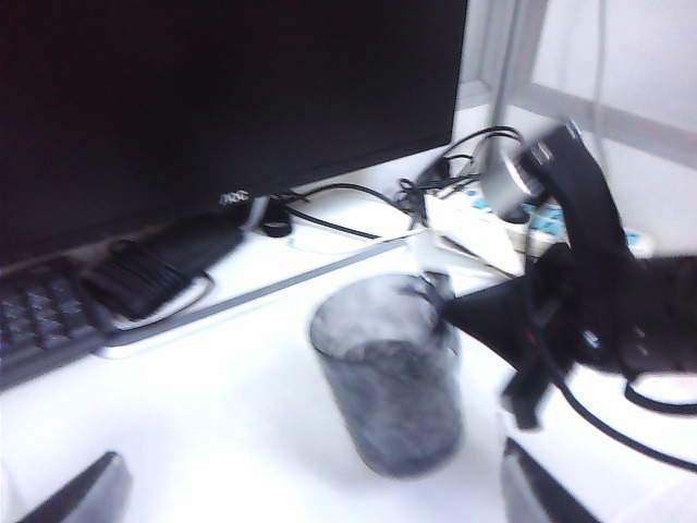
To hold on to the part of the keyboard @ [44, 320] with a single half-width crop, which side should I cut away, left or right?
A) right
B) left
A)

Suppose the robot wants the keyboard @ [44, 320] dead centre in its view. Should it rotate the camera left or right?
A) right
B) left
B)

